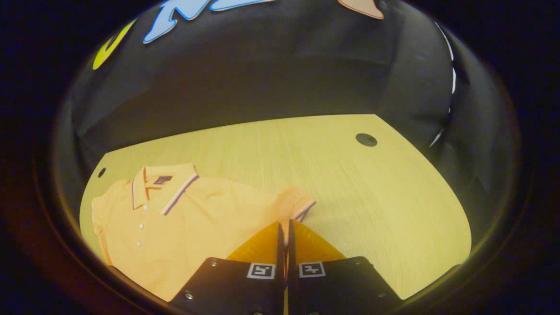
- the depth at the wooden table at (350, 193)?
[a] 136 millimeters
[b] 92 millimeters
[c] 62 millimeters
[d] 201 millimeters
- d
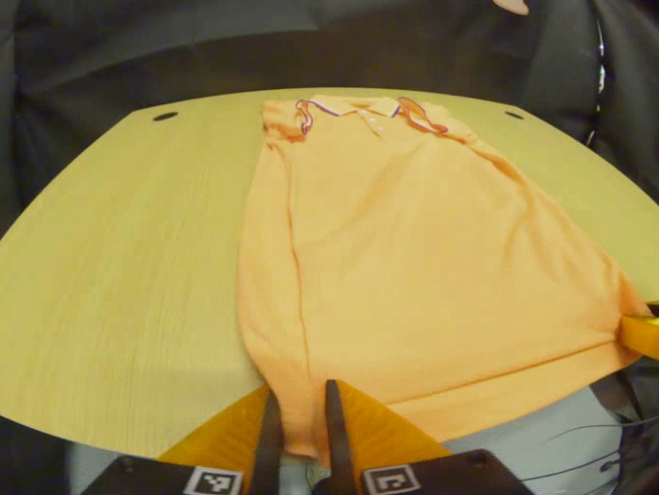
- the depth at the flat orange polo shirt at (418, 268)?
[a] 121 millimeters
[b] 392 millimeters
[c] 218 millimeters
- c
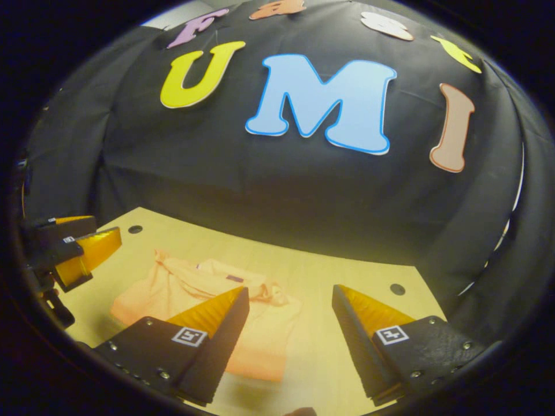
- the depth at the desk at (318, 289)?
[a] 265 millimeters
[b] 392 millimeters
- b
